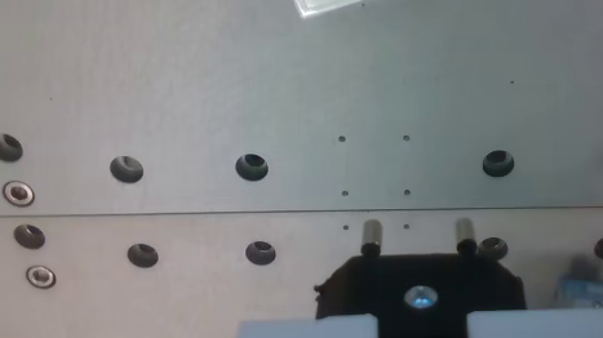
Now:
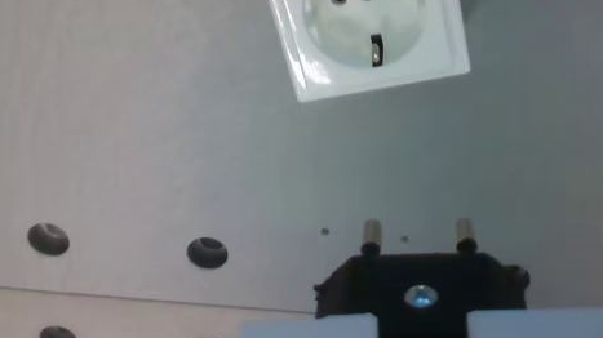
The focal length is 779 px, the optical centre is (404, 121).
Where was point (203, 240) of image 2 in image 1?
[247, 157]
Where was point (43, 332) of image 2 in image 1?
[129, 250]
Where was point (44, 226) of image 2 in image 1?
[121, 159]
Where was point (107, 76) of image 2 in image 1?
[158, 27]
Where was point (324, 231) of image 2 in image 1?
[341, 138]
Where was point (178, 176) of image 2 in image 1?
[221, 104]
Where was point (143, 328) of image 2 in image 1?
[209, 238]
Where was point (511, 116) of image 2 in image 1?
[476, 23]
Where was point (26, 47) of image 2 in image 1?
[94, 11]
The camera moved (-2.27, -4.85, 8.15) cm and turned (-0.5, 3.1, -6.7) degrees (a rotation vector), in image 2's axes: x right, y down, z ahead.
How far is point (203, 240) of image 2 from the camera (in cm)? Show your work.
Same point in image 1: (247, 157)
Lens distortion: small
Corrected for the turn = (247, 157) rotated by (0.5, -3.1, 6.7) degrees = (200, 129)
Disparity in y = 129 - 240 = -111 px
Pixels from centre = 129 - 121 = 8 px
Depth = (focal length * move down - pixels from centre * move ahead) / disparity = (779 * (-4.85) - 8 * 8.15) / (-111) = (-3778.15 - 65.2) / (-111) = -3843.35 / (-111) = 34.6 cm
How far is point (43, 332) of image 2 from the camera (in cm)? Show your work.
Same point in image 1: (129, 250)
Lens distortion: small
Corrected for the turn = (129, 250) rotated by (0.5, -3.1, 6.7) degrees = (68, 210)
Disparity in y = 210 - 332 = -122 px
Pixels from centre = 210 - 121 = 89 px
Depth = (focal length * move down - pixels from centre * move ahead) / disparity = (779 * (-4.85) - 89 * 8.15) / (-122) = (-3778.15 - 725.35) / (-122) = -4503.5 / (-122) = 36.9 cm
